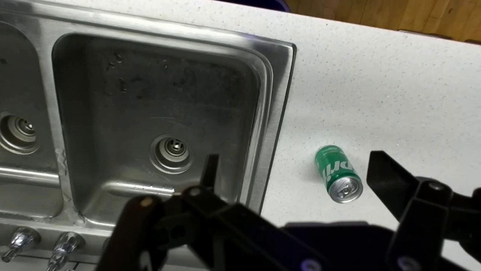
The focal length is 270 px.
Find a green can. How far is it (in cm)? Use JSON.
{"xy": [343, 183], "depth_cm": 44.0}
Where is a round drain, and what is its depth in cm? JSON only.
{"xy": [19, 142], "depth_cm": 69.8}
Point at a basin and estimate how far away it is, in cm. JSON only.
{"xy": [142, 93], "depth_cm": 61.8}
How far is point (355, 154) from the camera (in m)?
0.531
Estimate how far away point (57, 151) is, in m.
0.543
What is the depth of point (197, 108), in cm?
63.3
